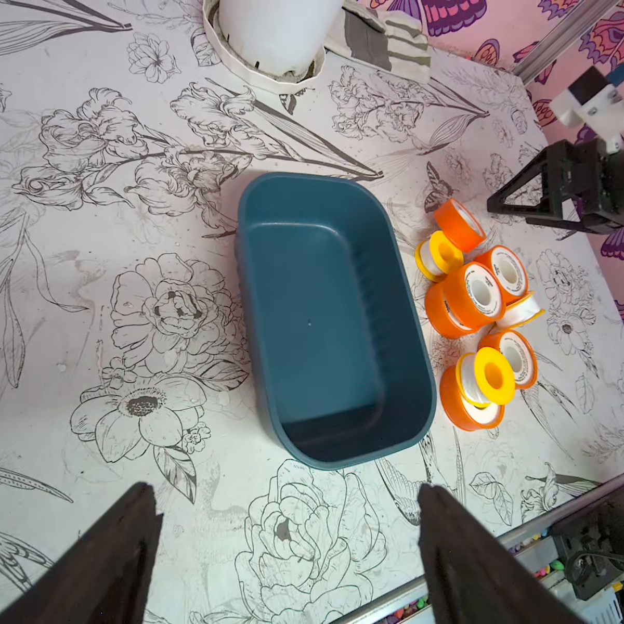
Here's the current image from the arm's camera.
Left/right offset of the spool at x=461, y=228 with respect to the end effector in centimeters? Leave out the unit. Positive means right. +22
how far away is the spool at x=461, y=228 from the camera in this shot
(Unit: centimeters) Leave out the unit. 44
